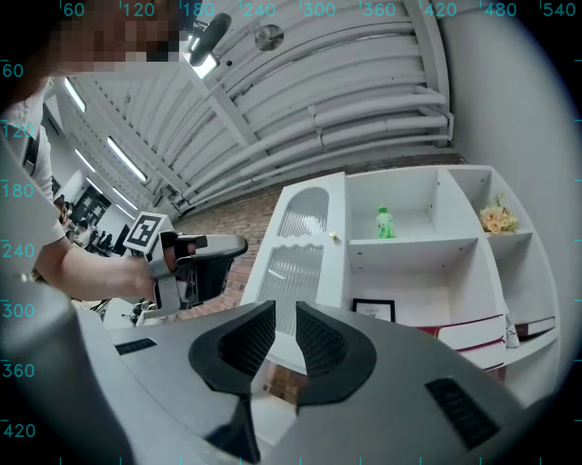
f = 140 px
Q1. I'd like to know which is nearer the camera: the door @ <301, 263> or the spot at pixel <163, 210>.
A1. door @ <301, 263>

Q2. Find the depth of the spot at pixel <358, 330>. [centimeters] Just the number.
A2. 5.9

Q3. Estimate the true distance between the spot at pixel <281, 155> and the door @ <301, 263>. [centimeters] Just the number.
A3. 109.4

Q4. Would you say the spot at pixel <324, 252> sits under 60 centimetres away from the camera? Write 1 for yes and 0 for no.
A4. 1

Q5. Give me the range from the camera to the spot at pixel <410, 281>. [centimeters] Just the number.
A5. 39.3

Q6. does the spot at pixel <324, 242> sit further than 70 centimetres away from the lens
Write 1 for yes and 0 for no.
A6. 0

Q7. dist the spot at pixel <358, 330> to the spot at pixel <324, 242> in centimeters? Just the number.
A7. 33.3

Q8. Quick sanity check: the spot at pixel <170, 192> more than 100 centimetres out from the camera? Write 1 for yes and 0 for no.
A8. 1

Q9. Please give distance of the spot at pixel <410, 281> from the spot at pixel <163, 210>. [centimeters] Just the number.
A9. 451.5

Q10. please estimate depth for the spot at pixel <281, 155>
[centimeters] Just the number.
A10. 114.3

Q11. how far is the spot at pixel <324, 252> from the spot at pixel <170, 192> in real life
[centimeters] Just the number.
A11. 360.6

